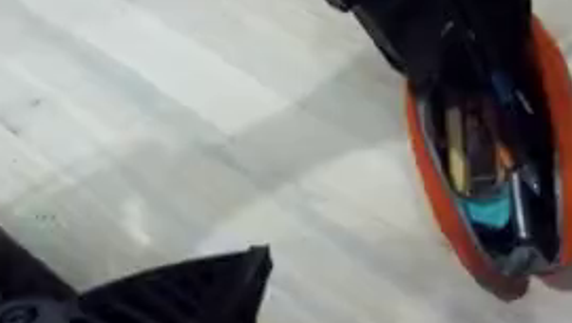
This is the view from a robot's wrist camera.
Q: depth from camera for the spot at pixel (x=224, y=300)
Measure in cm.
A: Its depth is about 16.4 centimeters.
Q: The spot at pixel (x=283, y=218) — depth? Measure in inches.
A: About 21.3 inches.
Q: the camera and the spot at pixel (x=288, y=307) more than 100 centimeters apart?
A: No.
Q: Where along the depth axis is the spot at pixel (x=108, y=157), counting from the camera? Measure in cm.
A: Roughly 61.1 centimeters from the viewpoint.
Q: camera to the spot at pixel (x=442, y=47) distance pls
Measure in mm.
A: The camera is 397 millimeters from the spot at pixel (x=442, y=47).
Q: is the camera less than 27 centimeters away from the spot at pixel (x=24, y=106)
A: No.
